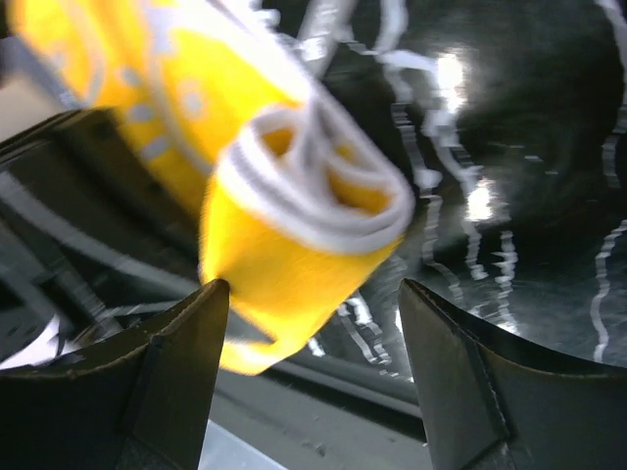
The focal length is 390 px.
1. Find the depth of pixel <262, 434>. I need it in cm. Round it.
The z-distance from the camera to pixel <262, 434> is 36 cm.
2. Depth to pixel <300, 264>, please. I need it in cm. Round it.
The z-distance from the camera to pixel <300, 264> is 13 cm.
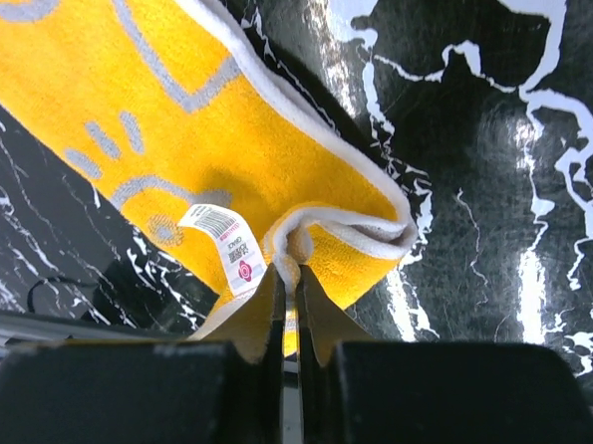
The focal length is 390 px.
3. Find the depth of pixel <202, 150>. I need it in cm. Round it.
The z-distance from the camera to pixel <202, 150> is 16 cm.
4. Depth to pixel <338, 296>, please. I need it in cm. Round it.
The z-distance from the camera to pixel <338, 296> is 17 cm.
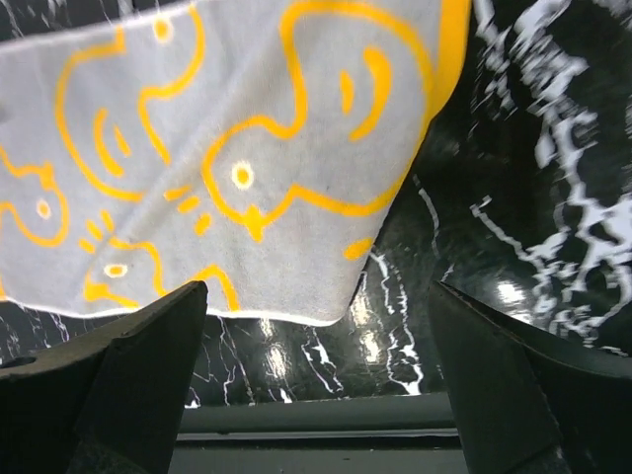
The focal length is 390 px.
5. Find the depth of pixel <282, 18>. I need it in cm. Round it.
The z-distance from the camera to pixel <282, 18> is 24 cm.
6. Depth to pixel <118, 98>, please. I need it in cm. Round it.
The z-distance from the camera to pixel <118, 98> is 30 cm.
